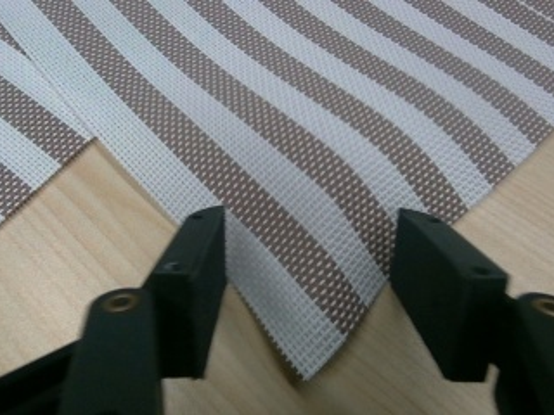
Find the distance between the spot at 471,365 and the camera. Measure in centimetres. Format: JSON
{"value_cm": 6.6}
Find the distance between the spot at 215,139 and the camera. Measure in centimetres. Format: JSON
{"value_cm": 12.7}
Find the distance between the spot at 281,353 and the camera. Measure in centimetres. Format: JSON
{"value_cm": 10.2}
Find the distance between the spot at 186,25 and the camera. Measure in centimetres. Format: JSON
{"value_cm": 14.4}
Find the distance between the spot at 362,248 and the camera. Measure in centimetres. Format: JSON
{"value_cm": 11.2}
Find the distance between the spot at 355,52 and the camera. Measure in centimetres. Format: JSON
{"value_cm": 14.1}
